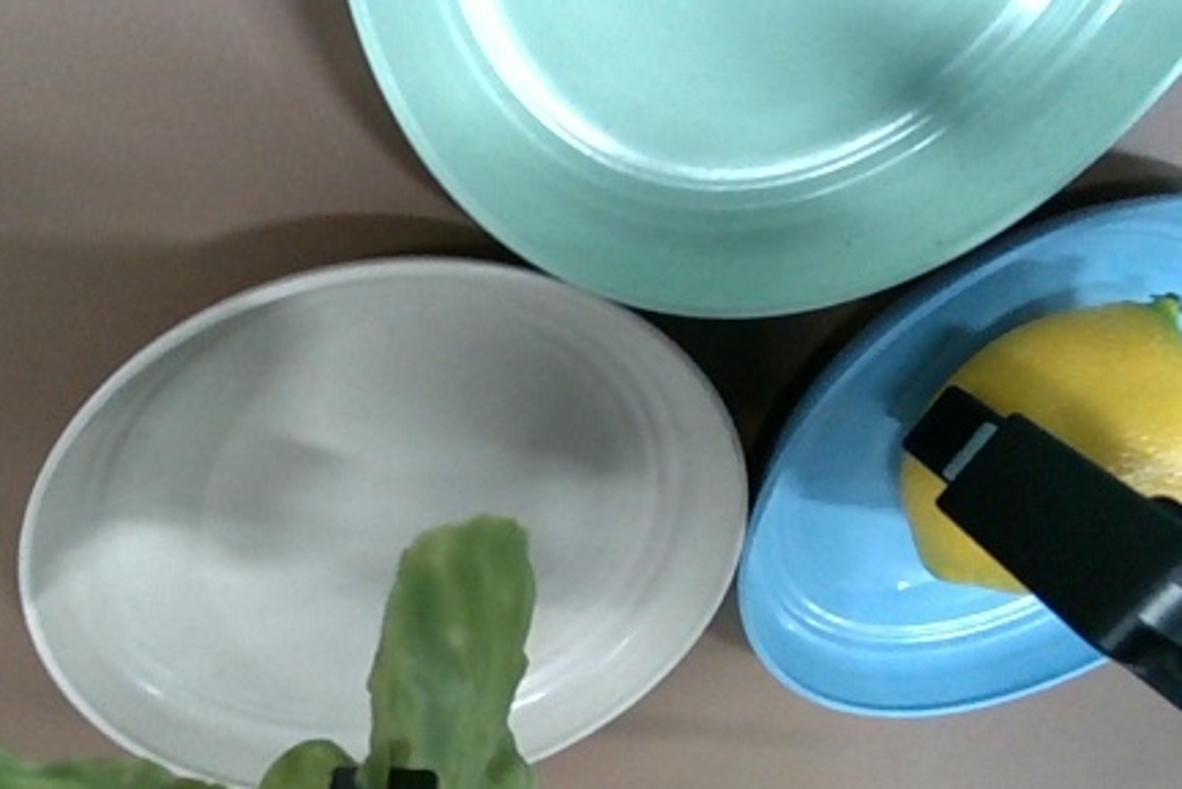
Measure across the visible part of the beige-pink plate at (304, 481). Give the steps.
Physical span ≈ 19.0 cm
Opposite edges: (18, 555), (743, 482)
Apparent span = √((743 − 18)² + (555 − 482)²) = 729 px
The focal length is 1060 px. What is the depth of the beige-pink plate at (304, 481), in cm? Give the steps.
Depth = focal length × physical span / apparent span = 1060 × 19.0 / 729 = 27.6 cm
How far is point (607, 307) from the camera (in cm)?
24.8
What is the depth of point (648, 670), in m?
0.338
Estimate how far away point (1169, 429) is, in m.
0.264
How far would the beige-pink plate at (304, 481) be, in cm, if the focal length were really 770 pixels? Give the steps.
Depth = focal length × physical span / apparent span = 770 × 19.0 / 729 = 20.1 cm
